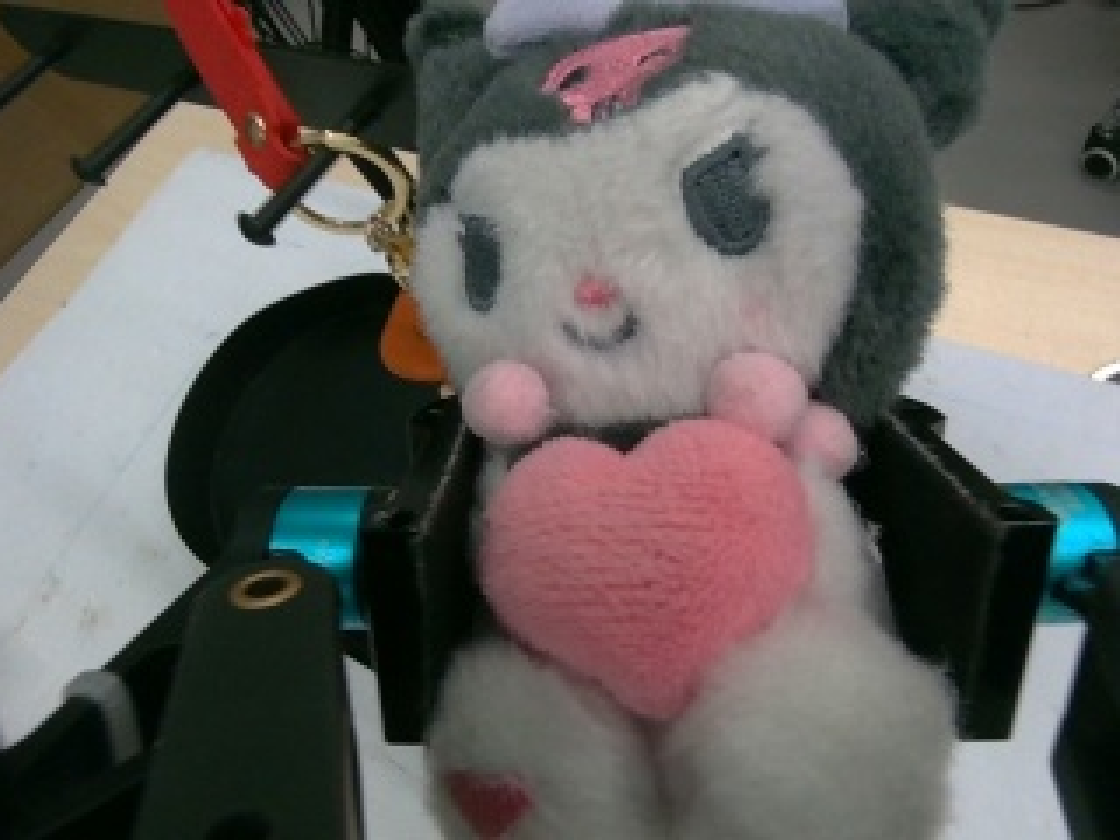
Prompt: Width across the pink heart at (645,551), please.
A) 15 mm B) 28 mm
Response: B

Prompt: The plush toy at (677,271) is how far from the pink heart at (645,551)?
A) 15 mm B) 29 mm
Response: B

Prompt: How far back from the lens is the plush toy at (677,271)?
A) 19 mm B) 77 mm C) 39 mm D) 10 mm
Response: B

